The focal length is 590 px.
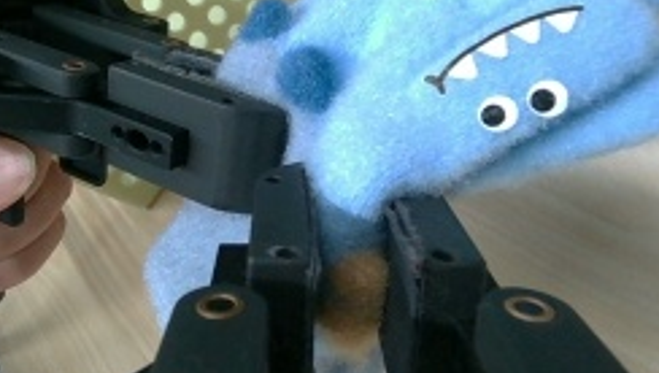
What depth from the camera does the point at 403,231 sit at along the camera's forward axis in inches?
3.31

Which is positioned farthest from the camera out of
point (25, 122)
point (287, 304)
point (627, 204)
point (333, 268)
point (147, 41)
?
point (627, 204)

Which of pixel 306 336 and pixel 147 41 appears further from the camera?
pixel 147 41

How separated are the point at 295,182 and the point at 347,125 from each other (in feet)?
0.040

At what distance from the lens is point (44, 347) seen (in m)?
0.314

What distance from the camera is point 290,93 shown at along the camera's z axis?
124 millimetres

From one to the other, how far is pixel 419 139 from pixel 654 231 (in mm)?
124

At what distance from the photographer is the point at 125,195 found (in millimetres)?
293

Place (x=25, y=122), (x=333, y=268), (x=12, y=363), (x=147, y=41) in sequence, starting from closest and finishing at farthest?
(x=333, y=268) < (x=25, y=122) < (x=147, y=41) < (x=12, y=363)

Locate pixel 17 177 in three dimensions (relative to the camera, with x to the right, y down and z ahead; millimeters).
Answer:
(-75, -2, 136)

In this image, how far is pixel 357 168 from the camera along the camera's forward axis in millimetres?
88

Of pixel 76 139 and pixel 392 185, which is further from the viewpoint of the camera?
pixel 76 139

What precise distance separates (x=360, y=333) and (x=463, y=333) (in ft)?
0.081

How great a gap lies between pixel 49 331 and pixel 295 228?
29.3cm

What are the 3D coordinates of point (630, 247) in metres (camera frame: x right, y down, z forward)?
(0.088, 0.018, 0.180)

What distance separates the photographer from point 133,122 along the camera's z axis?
12.0cm

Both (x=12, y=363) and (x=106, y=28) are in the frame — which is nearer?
(x=106, y=28)

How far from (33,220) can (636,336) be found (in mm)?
183

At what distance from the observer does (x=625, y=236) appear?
0.598ft

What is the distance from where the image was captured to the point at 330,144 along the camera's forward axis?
9.3 cm

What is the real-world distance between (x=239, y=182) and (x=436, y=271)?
0.059m

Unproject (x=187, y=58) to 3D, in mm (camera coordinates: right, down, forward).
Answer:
(-37, -33, 147)

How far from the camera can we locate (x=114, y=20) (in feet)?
0.554
